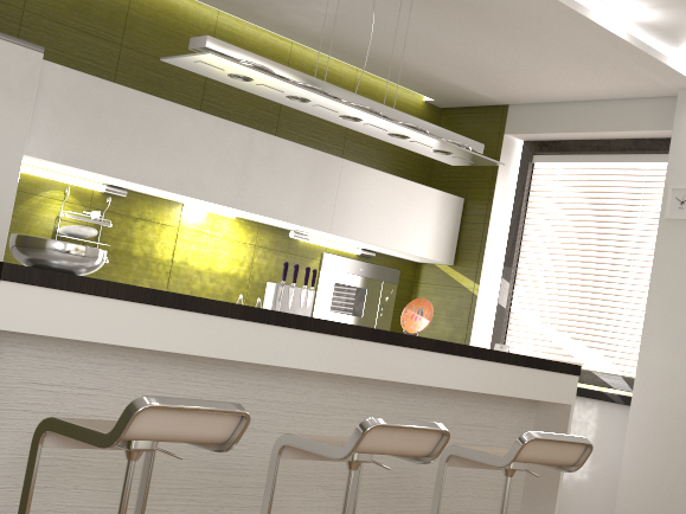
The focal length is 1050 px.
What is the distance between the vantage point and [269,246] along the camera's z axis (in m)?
6.04

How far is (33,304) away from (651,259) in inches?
147

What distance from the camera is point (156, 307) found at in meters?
3.45

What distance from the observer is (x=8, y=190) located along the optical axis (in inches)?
177

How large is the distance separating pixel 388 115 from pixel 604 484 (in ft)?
8.00

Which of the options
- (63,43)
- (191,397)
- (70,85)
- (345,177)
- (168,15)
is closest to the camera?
(191,397)

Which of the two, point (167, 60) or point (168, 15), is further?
point (168, 15)

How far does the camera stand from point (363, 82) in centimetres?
644

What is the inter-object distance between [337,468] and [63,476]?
1214 millimetres

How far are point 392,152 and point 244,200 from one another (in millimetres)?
1470

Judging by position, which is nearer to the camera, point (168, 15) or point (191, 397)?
point (191, 397)

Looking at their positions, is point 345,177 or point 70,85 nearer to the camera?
point 70,85

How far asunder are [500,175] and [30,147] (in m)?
2.97

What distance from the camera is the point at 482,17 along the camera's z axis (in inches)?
194

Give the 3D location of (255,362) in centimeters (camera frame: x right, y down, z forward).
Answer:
(-31, 37, 373)

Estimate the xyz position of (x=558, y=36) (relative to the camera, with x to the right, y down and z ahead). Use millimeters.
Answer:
(1032, -1058, 4989)

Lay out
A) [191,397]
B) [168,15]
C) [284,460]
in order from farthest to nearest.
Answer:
[168,15] > [284,460] > [191,397]

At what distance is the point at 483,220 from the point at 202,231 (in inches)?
71.3

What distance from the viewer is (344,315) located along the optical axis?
6439 millimetres

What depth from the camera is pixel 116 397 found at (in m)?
3.61

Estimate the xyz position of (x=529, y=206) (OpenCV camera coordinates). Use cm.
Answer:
(116, -31, 651)

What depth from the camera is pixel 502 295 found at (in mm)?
6486

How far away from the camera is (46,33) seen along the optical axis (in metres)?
5.08
